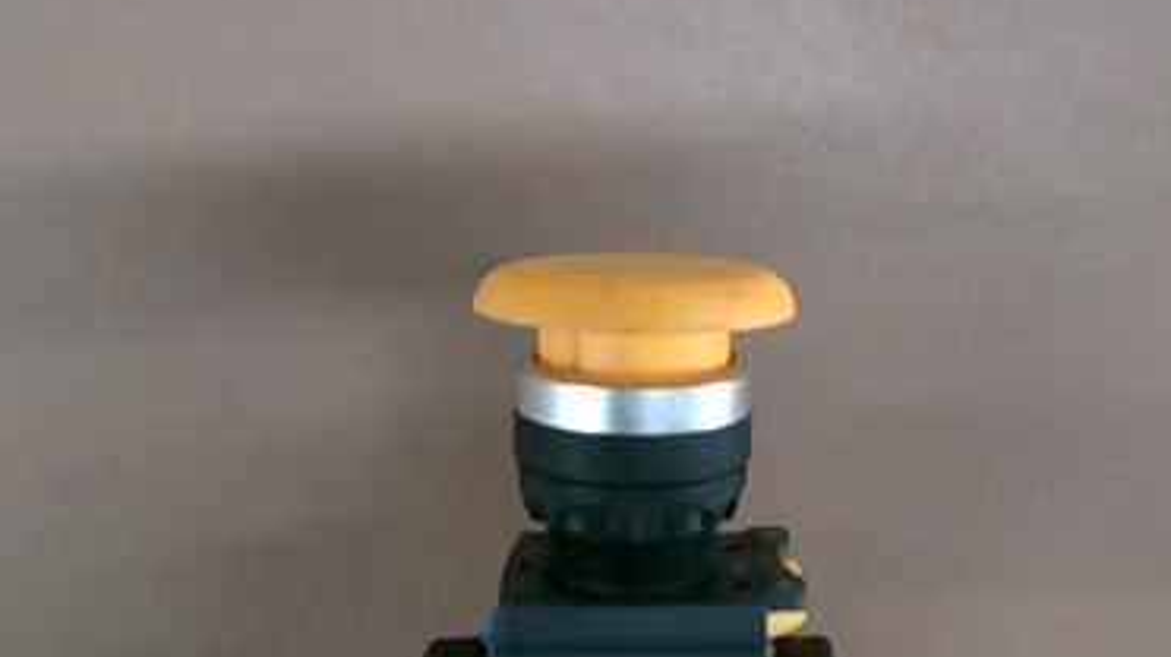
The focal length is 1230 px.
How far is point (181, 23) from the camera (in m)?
0.226
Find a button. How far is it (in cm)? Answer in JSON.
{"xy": [636, 301], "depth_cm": 14.9}
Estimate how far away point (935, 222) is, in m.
0.242
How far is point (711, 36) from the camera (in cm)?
23.5
